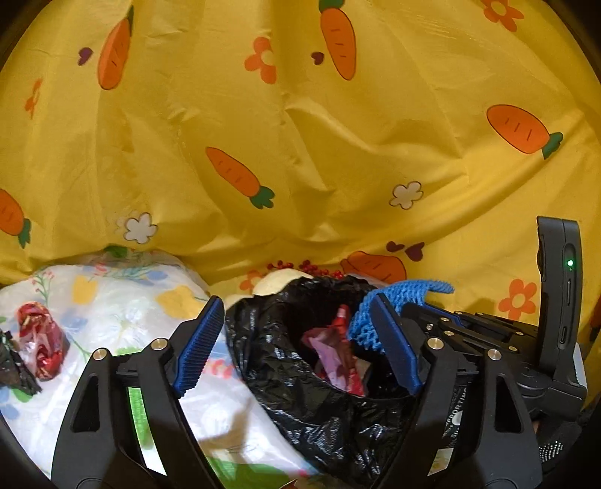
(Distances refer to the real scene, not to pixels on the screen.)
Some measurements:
how far is it pixel (176, 344) to pixel (266, 377)
152 millimeters

please estimate depth for pixel (286, 213)
445 millimeters

What's the range from the camera to pixel (382, 149)?
336 millimeters

So how far away from us is pixel (170, 176) in this picture?
367 millimeters

Which is closest to the camera between pixel (176, 344) and pixel (280, 284)?
Pixel (176, 344)

Using depth, how far is pixel (280, 284) from pixel (172, 168)?
293 millimeters

If I'm looking through this camera, how far away is pixel (266, 377)?
194 millimeters

How far does the camera sit from pixel (172, 168)?
369 millimeters

